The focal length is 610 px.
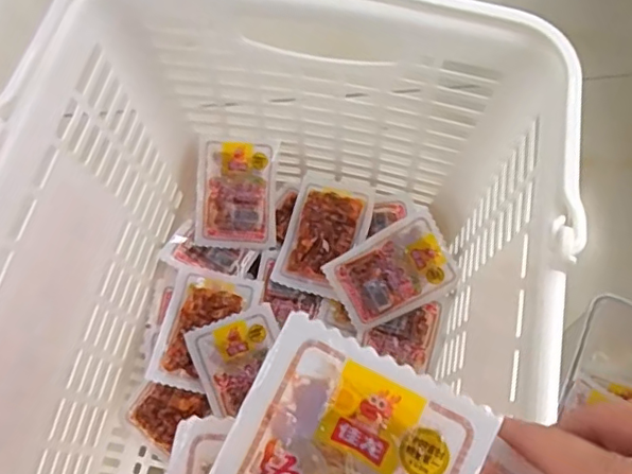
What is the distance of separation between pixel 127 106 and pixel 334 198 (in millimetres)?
168

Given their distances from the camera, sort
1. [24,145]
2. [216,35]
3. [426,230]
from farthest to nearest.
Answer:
[426,230] → [216,35] → [24,145]

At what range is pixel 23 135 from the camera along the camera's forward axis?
1.118 feet

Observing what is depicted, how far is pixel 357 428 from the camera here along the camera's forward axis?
17.7 cm

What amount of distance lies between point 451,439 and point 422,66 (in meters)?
0.276

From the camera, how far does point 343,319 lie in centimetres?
48.0

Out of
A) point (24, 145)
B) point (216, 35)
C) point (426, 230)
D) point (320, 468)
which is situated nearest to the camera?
point (320, 468)

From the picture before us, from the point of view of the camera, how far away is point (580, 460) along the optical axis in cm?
16.1

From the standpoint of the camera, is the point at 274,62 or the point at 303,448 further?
the point at 274,62

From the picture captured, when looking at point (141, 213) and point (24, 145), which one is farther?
point (141, 213)

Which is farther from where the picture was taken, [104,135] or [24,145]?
[104,135]

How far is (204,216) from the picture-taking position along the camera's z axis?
0.499 metres

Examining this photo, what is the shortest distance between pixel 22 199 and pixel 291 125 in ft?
0.654

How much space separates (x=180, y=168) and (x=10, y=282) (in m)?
0.198

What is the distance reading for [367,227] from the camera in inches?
18.79

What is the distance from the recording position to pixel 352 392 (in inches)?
7.02

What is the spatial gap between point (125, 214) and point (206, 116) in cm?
9.6

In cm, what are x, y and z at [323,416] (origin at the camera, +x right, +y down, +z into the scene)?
(0.2, 5.3, 17.9)

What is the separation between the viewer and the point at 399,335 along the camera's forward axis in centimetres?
47.2

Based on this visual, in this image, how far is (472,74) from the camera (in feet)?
1.248

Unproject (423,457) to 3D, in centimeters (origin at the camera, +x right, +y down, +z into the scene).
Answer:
(3.0, 6.2, 17.0)

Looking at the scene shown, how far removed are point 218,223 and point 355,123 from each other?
5.52 inches

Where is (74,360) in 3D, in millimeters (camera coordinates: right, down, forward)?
(-166, 85, 422)
